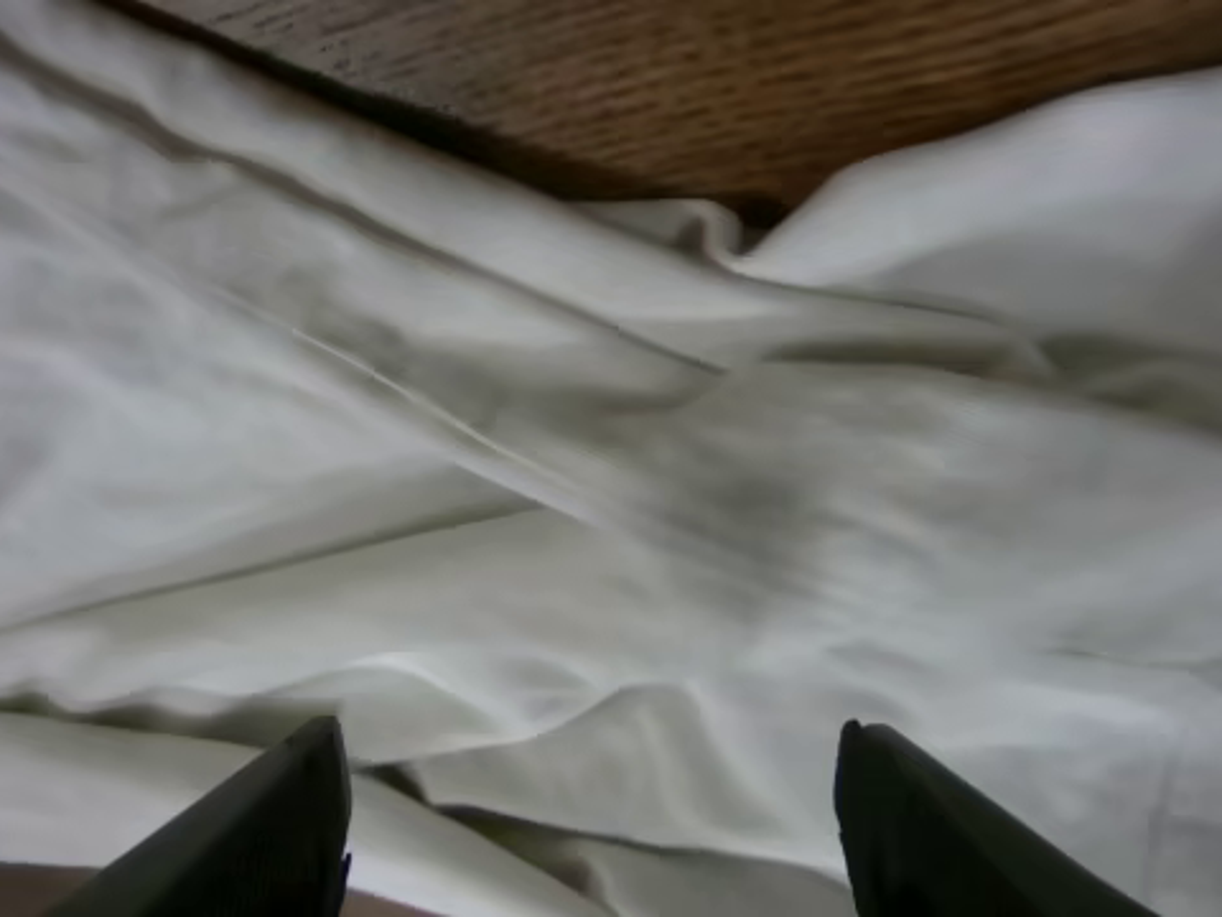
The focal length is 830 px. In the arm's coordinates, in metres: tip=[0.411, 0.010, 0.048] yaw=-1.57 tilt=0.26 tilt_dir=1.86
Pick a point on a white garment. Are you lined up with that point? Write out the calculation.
White garment: pixel (304, 431)
Spot straight below the gripper: (691, 512)
Gap right in the image: about -0.075 m
Gap up in the image: about 0.005 m
Image right, in the arm's axes = (cos(yaw), sin(yaw)) = (cos(-1.57), sin(-1.57)) = (0.001, -1.000)
Image up, in the arm's axes = (-sin(yaw), cos(yaw)) = (1.000, 0.001)
Move = gap right * image right + gap up * image up = -0.075 * (0.001, -1.000) + 0.005 * (1.000, 0.001) = (0.005, 0.075) m
Target = tip + move = (0.411, 0.010) + (0.005, 0.075) = (0.416, 0.085) m
Distance to move = sqrt(0.005^2 + 0.075^2) = 0.075 m
Lined up (within 0.02 m)? 0.075 >= 0.02, so no
